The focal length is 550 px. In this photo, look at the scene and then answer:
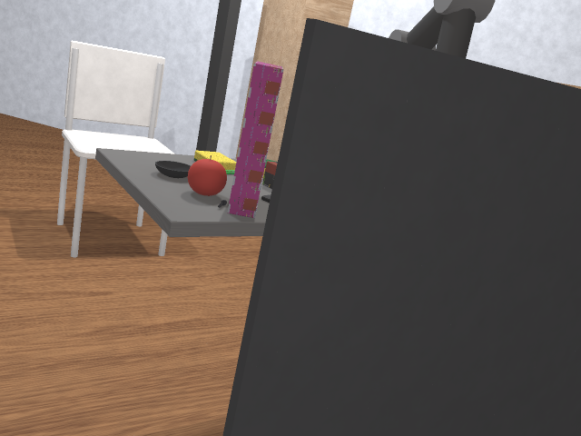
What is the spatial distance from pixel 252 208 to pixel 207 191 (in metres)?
0.120

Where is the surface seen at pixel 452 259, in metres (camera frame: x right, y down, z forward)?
(0.261, 0.066, 0.885)

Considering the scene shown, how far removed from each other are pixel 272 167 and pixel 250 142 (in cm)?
29.6

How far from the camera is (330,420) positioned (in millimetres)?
864

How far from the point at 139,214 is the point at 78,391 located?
1392mm

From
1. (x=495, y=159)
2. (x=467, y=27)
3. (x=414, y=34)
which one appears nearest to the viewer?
(x=495, y=159)

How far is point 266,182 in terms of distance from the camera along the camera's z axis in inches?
53.35

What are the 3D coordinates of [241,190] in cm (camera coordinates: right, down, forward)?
(-9.4, -5.4, 106.9)

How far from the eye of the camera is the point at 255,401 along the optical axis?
29.92 inches

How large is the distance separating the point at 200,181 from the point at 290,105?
52.0 centimetres

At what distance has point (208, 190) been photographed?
1.137m

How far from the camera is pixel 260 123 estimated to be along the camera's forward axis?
1033mm

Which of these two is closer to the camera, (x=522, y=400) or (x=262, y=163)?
(x=262, y=163)

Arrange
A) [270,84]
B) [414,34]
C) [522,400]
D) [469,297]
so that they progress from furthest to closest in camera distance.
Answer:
[414,34] > [522,400] > [270,84] > [469,297]

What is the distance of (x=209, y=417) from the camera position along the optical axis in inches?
59.91

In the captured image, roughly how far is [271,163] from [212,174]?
24.1cm

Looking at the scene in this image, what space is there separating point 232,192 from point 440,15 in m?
0.801

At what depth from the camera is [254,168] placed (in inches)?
41.64

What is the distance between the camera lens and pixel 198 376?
5.554 feet

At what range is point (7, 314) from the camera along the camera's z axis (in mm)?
1803

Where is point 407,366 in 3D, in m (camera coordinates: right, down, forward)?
(0.195, 0.249, 0.922)

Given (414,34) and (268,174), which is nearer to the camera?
(268,174)
